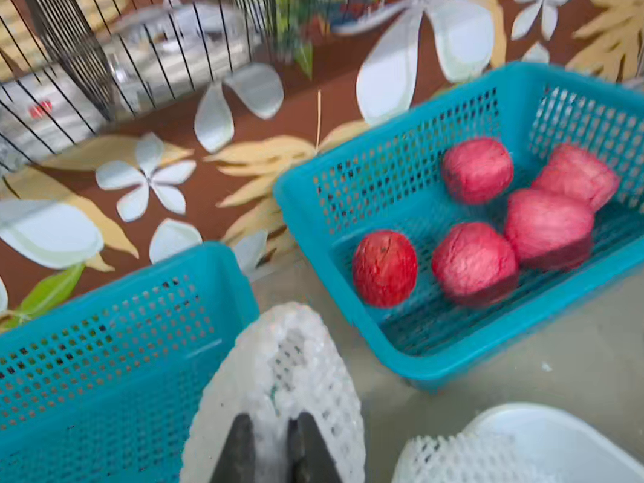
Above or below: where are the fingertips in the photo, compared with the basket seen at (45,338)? below
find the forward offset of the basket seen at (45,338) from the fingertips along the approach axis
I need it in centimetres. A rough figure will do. ~24 centimetres
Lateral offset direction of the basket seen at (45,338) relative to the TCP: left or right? left
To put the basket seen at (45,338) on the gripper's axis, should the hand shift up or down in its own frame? down
